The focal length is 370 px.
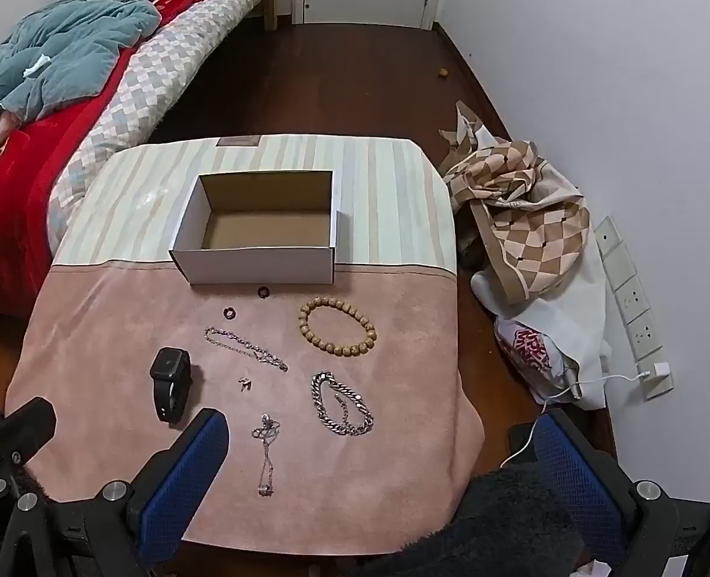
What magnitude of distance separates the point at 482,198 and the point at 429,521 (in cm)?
68.9

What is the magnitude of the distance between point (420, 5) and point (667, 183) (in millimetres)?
2093

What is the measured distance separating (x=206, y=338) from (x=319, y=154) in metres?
0.323

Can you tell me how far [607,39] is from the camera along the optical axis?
586mm

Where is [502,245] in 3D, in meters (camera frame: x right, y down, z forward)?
(0.320, -0.096, 0.750)

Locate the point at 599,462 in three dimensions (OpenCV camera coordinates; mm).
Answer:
(60, 43, 68)

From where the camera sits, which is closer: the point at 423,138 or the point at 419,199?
the point at 419,199

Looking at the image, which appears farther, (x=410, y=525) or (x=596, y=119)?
(x=596, y=119)

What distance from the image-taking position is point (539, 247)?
0.762 metres

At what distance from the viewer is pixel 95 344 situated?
0.360 metres

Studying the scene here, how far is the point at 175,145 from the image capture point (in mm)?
542

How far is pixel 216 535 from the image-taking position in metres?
0.271

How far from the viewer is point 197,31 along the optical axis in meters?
0.843

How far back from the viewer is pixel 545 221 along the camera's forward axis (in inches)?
30.32

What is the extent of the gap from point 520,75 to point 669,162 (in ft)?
2.524

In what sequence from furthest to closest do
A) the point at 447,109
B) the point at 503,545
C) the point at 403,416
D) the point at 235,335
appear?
the point at 447,109 → the point at 235,335 → the point at 403,416 → the point at 503,545

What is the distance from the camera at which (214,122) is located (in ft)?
4.221

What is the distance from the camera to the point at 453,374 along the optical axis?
0.373 m

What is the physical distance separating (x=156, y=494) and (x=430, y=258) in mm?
412

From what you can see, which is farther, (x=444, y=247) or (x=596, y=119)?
(x=596, y=119)

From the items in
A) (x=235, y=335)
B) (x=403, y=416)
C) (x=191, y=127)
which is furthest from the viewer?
(x=191, y=127)

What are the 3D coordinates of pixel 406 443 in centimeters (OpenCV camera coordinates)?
(4.8, 15.1, 33.1)

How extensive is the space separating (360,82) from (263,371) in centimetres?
152.8
